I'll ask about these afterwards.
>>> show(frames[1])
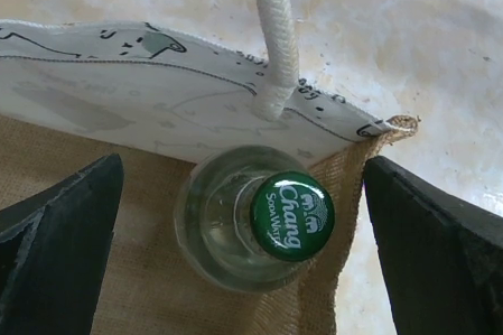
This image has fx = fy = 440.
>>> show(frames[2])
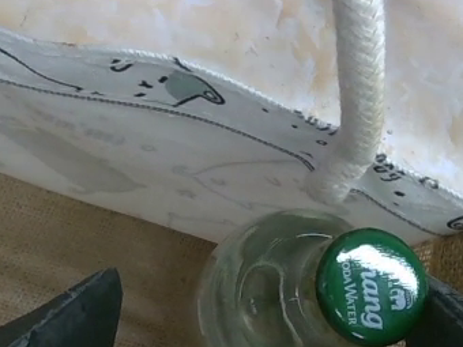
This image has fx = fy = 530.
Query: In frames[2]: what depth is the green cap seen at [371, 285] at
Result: approximately 11.8 cm
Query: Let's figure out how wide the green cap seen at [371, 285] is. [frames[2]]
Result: approximately 2.5 cm
